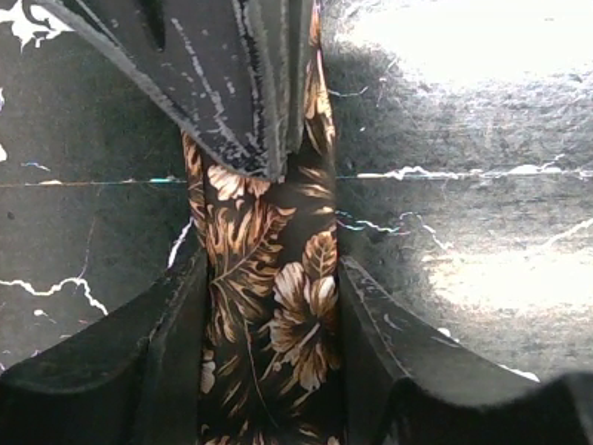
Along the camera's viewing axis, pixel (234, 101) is 4.4 inches out.
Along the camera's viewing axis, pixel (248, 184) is 5.1 inches out.
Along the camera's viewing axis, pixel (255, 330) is 5.2 inches out.
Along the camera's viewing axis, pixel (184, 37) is 4.1 inches out.
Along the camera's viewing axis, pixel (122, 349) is 3.3 inches out.
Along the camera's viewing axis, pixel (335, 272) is 5.1 inches out.
